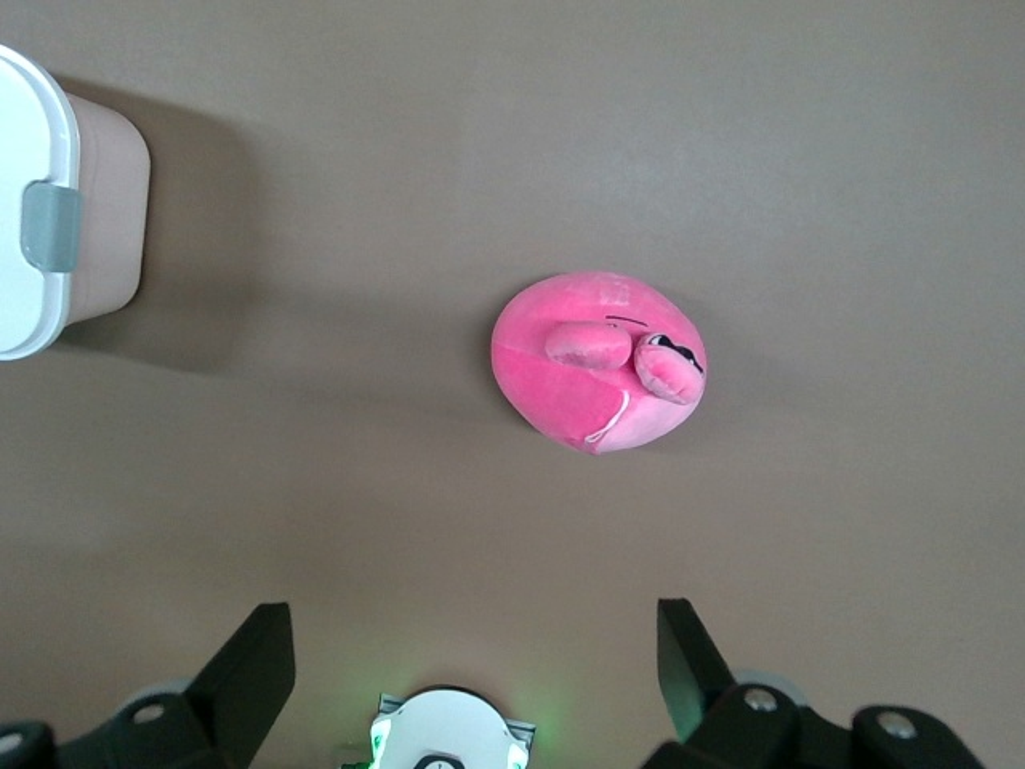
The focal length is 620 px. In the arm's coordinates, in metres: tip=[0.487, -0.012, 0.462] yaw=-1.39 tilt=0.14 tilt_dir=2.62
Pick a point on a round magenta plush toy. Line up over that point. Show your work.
Round magenta plush toy: at (599, 361)
Where the gripper would land: (538, 367)
Offset right in the picture ~ 0.046 m
Offset up in the picture ~ 0.016 m
Picture right, in the arm's axes = (cos(yaw), sin(yaw)) = (cos(-1.39), sin(-1.39)) = (0.180, -0.984)
Picture up, in the arm's axes = (-sin(yaw), cos(yaw)) = (0.984, 0.180)
Move = offset right * picture right + offset up * picture up = 0.046 * (0.180, -0.984) + 0.016 * (0.984, 0.180) = (0.024, -0.042) m
Target = tip + move = (0.487, -0.012) + (0.024, -0.042) = (0.511, -0.054) m
Length of the move = sqrt(0.024**2 + (-0.042)**2) = 0.048 m
Lined up already (within 0.02 m)? 0.048 >= 0.02, so no
